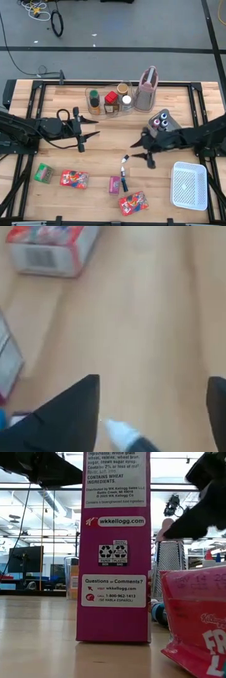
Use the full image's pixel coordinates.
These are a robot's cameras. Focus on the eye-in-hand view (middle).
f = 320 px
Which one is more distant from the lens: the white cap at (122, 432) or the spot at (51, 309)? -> spot at (51, 309)
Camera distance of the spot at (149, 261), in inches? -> 13.8
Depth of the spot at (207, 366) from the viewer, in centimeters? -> 25.0
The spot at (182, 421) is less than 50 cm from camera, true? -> Yes
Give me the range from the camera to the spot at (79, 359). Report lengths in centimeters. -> 26.6
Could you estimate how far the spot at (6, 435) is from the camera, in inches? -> 2.6
